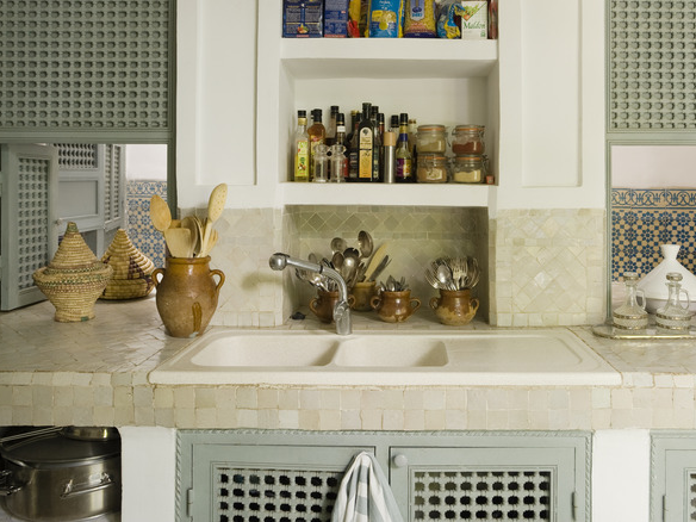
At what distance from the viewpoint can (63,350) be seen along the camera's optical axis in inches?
86.9

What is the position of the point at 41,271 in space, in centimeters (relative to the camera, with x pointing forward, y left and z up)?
(267, 115, -4)

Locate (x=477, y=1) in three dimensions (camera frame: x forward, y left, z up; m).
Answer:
(2.53, -0.48, 0.96)

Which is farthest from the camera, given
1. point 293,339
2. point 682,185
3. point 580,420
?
point 682,185

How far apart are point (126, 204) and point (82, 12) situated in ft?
5.87

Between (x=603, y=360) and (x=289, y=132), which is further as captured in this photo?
(x=289, y=132)

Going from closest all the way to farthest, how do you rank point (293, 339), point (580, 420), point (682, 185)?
point (580, 420)
point (293, 339)
point (682, 185)

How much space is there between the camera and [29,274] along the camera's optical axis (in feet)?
9.82

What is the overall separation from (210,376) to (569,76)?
165 centimetres

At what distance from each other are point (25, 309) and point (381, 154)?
160 cm

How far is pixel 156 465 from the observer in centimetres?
196

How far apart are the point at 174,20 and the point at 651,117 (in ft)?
5.99

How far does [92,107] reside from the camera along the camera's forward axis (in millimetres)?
2657

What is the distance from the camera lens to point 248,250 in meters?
2.55

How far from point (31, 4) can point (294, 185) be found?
1.20m

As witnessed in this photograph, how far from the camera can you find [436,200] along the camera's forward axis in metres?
2.54

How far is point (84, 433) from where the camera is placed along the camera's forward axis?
224 cm

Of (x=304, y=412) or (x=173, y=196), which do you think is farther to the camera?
(x=173, y=196)

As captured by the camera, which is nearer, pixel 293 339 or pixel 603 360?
pixel 603 360

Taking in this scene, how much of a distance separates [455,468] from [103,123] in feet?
5.94

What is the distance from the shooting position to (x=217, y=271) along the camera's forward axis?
2428 millimetres

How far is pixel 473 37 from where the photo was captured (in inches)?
99.8

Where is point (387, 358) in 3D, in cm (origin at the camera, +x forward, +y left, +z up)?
(243, -14, -34)
